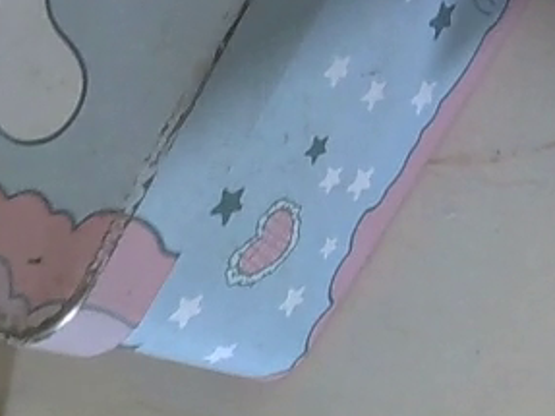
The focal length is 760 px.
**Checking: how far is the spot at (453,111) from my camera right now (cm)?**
The depth is 16.5 centimeters.

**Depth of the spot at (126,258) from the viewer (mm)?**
108 millimeters from the camera.

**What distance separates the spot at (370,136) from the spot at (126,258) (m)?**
Best guess: 0.056 meters.

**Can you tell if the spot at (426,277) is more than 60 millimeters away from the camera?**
Yes

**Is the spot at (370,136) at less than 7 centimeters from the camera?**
No

